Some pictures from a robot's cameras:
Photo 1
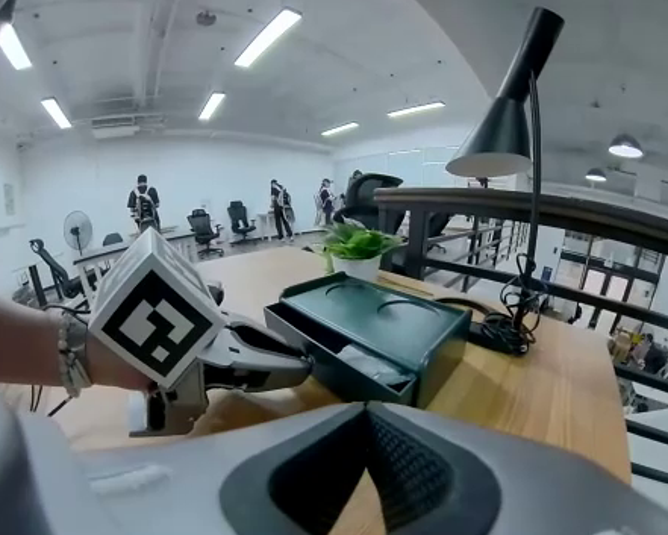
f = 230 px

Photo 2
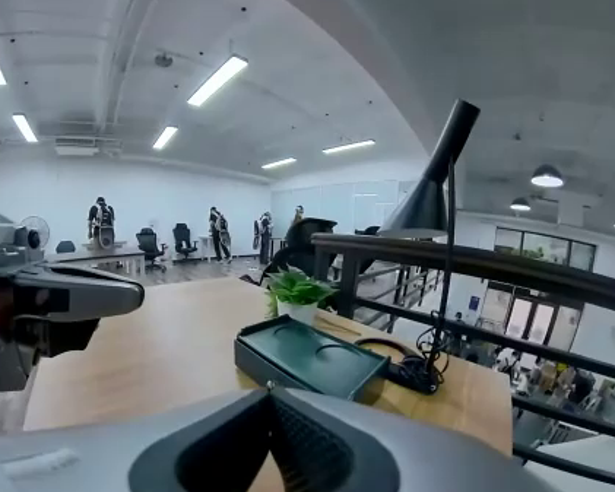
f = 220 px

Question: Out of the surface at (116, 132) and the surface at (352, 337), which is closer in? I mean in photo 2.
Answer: The surface at (352, 337).

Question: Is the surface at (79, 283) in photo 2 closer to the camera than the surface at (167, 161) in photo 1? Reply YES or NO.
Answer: YES.

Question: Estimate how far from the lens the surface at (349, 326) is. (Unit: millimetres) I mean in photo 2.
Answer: 630 millimetres.

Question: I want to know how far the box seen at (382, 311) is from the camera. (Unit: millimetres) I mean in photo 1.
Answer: 298 millimetres.

